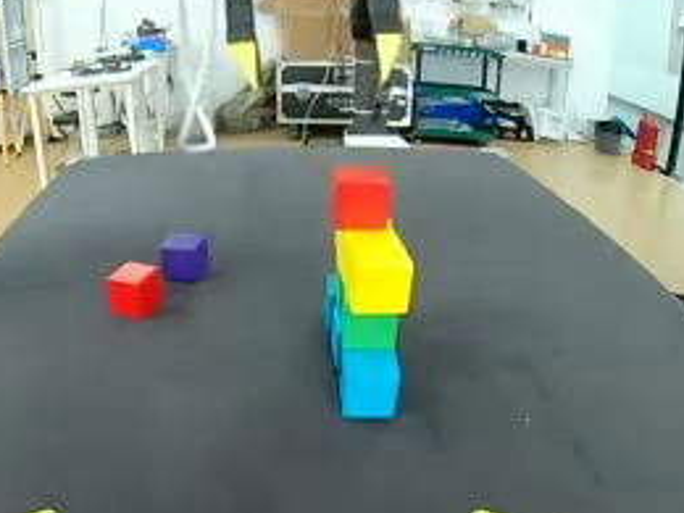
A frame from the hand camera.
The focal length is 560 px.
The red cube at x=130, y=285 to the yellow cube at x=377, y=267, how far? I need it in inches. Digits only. 7.6
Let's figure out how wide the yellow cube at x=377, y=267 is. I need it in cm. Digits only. 3.6
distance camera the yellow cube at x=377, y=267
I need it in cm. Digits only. 28.3
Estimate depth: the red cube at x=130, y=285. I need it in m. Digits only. 0.393
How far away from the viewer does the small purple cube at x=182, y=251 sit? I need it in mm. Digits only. 441
